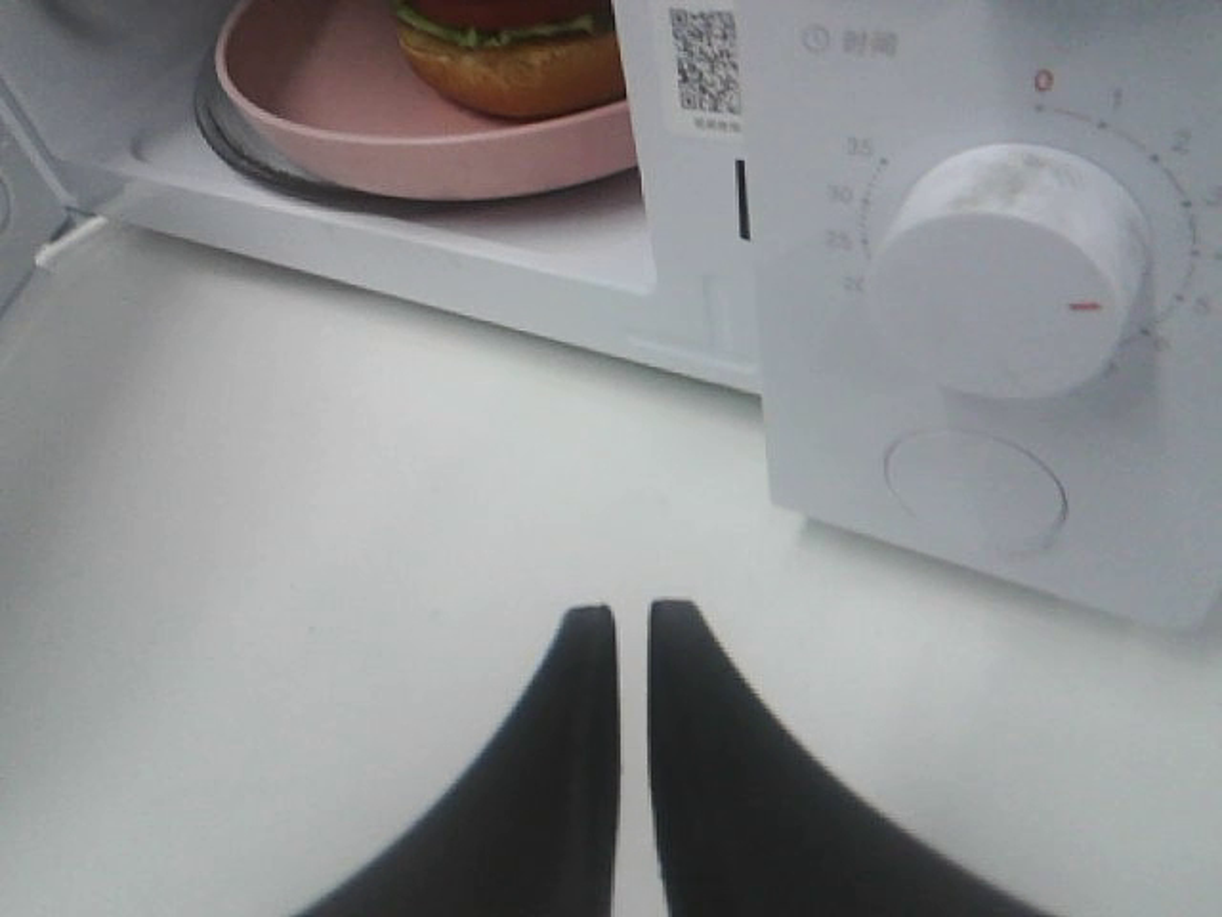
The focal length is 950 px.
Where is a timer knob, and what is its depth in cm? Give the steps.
Pixel: (1012, 258)
Opposite edges: (946, 387), (1077, 156)
Size in pixels = √((1077 - 946)² + (387 - 156)²) = 266 px
Actual size ≈ 3.9 cm
Distance from the camera = focal length · actual size / size in pixels = 950 · 3.9 / 266 = 13.9 cm
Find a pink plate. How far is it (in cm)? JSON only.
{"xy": [316, 71], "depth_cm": 37.1}
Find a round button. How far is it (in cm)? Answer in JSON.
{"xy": [974, 488], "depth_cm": 19.3}
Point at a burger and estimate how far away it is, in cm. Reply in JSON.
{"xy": [510, 58], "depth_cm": 31.2}
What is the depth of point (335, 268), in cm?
33.4
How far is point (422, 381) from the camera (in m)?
0.318
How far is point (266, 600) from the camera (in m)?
0.266
